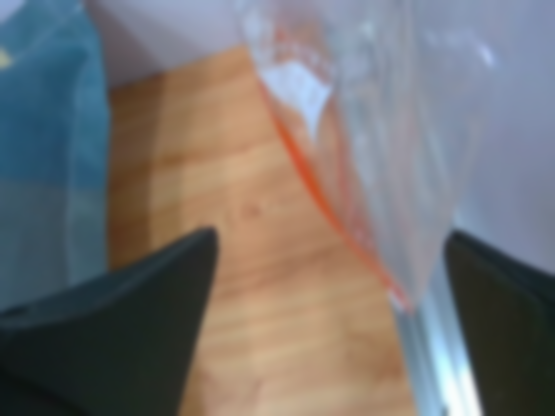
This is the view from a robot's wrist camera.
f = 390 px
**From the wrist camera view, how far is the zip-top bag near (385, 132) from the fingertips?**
17cm

